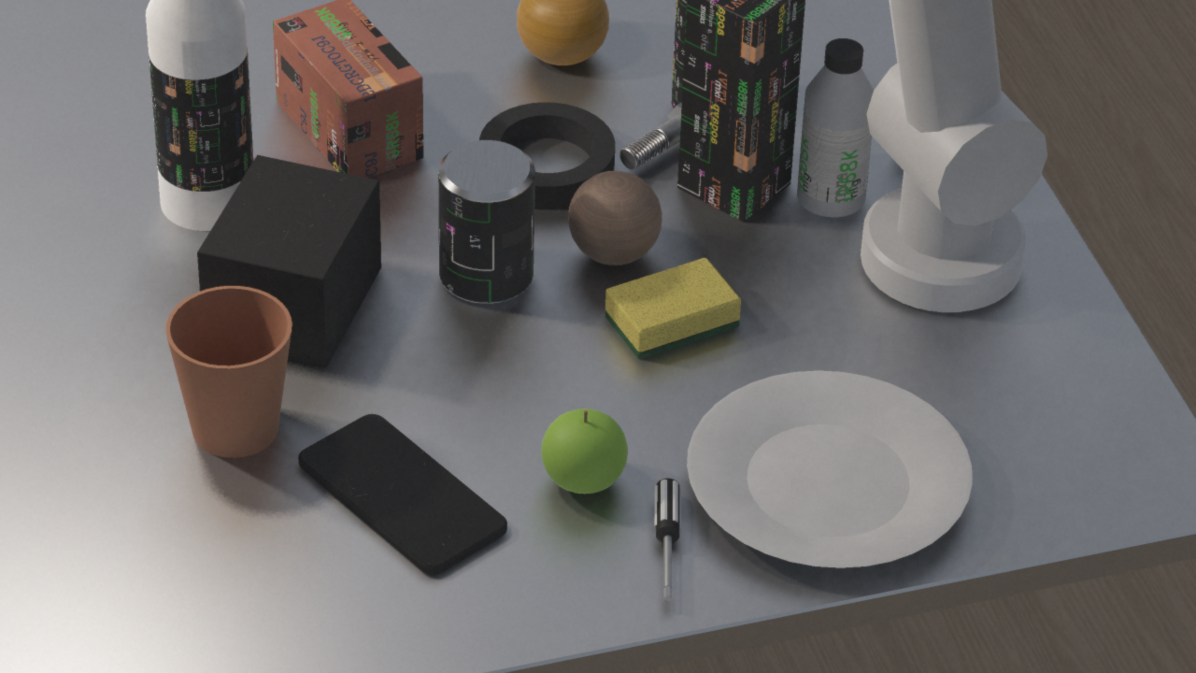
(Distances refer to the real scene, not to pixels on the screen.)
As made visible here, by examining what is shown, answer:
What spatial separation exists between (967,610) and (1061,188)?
2.263 ft

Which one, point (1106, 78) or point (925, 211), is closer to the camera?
point (925, 211)

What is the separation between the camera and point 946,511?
8.029 ft

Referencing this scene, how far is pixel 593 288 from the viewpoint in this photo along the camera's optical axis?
2.648m

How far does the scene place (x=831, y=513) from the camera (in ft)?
8.068

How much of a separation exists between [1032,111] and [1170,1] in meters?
0.297

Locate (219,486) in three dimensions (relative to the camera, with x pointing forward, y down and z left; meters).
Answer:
(2.470, 0.110, 0.277)

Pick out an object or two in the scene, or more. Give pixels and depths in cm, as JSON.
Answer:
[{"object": "plate", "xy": [830, 469], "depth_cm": 249.4}, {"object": "cup", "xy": [231, 366], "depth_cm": 241.8}]

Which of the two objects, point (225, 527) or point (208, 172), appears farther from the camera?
point (208, 172)

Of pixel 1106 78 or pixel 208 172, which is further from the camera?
pixel 1106 78

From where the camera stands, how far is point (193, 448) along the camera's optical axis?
8.202ft

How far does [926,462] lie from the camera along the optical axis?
2.494m

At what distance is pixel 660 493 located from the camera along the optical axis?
245.4 cm

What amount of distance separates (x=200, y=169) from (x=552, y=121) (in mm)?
307

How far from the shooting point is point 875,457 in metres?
2.505

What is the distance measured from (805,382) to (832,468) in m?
0.084

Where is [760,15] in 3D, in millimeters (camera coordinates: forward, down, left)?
(2592, -246, -124)

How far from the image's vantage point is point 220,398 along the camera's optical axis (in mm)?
2442
